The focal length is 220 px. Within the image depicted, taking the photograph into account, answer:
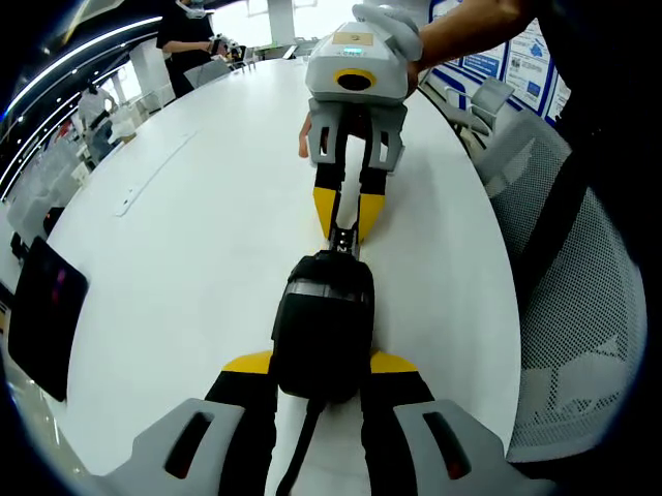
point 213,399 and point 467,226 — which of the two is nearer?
point 213,399

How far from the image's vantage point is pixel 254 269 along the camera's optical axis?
0.204 meters

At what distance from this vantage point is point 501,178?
26.9 centimetres

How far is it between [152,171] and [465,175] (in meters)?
0.604

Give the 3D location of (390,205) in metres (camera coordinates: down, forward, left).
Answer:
(-0.055, 0.247, -0.077)

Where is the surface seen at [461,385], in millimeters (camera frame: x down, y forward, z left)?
(122, 141, -123)

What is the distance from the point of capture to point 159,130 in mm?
493

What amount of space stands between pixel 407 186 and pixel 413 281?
0.445 ft

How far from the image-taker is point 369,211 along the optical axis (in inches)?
7.53

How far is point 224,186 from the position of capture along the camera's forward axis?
0.277m

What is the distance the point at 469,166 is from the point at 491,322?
266mm

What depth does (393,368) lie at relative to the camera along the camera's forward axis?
8.8cm

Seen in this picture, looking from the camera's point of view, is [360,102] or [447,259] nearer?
[360,102]

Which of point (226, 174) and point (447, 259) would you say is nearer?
point (447, 259)

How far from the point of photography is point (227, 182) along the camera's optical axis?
0.925 ft

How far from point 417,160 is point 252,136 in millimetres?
297

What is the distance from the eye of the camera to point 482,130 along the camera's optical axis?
4.306 feet
